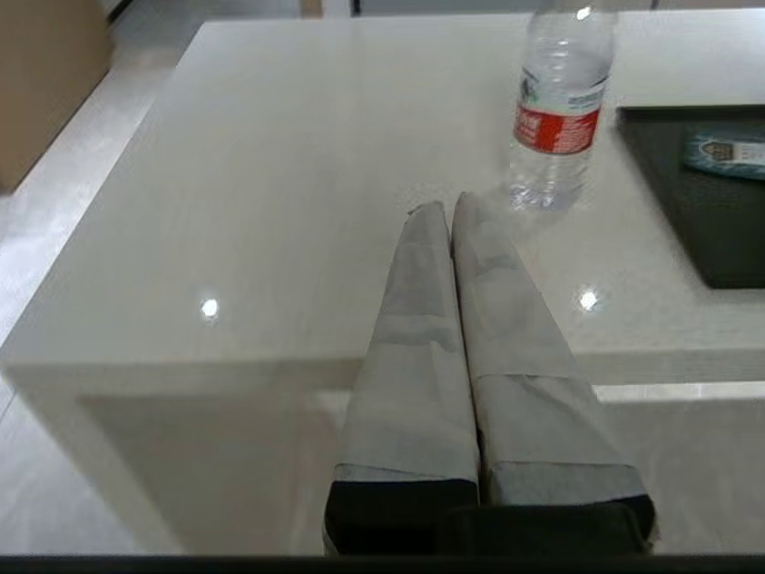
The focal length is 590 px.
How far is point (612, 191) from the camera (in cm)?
51.4
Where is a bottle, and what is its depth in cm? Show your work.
Pixel: (563, 94)
Edge pixels: (523, 65), (607, 81)
Span in pixels = sqrt((607 - 523)**2 + (81 - 65)**2) = 86 px
Physical span ~ 6.1 cm
Depth = focal length * physical span / span in pixels = 590 * 6.1 / 86 = 41.8 cm
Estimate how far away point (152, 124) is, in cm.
60.0
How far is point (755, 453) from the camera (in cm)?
121.6
